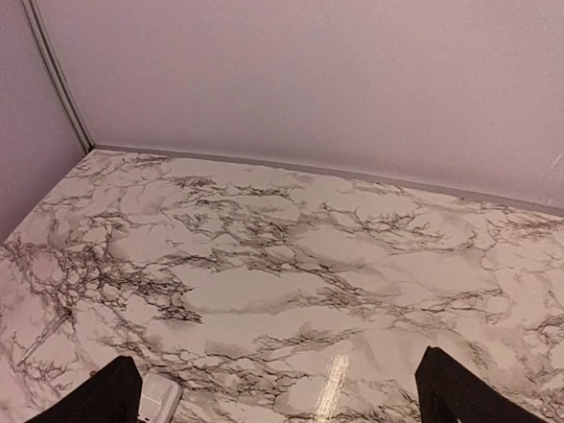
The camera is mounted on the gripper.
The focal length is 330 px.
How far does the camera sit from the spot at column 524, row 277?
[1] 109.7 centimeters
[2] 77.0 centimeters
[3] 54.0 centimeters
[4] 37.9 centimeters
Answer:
[4] 37.9 centimeters
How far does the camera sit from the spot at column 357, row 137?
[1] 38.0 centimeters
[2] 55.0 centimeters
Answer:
[2] 55.0 centimeters
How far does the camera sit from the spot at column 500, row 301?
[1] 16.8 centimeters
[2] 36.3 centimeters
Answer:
[2] 36.3 centimeters
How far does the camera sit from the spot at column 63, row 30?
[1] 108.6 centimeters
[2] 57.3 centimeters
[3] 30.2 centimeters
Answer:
[2] 57.3 centimeters
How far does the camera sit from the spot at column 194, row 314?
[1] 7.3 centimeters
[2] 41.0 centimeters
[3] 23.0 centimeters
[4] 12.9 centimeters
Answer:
[2] 41.0 centimeters
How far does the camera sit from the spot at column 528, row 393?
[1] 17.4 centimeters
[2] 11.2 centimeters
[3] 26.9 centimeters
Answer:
[3] 26.9 centimeters
